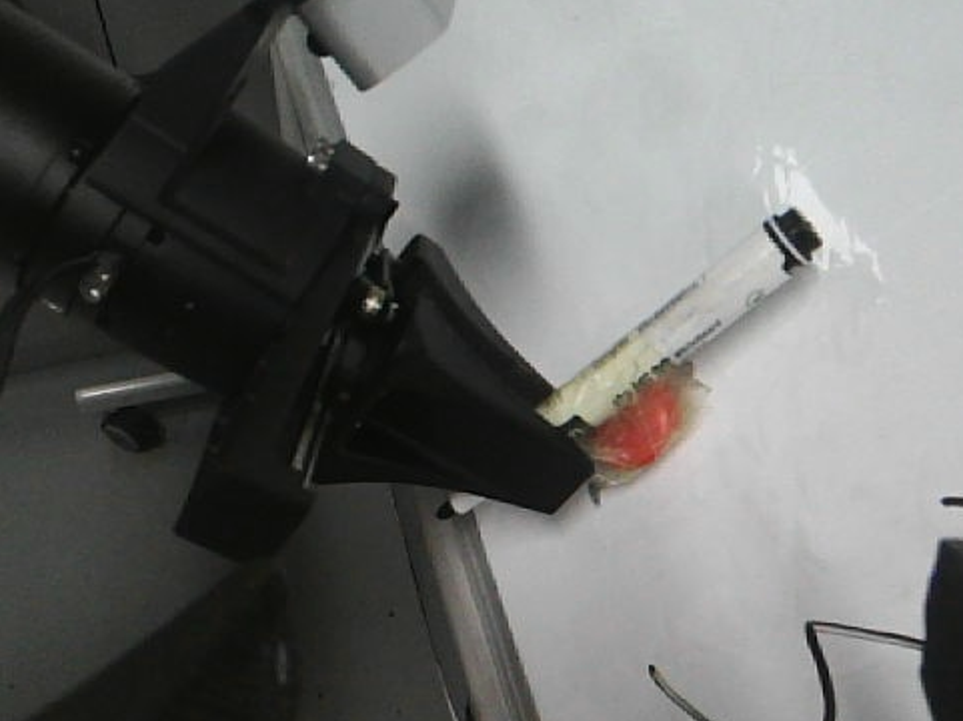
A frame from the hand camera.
Straight-line range from the fingertips to the marker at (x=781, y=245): 0.148 metres.
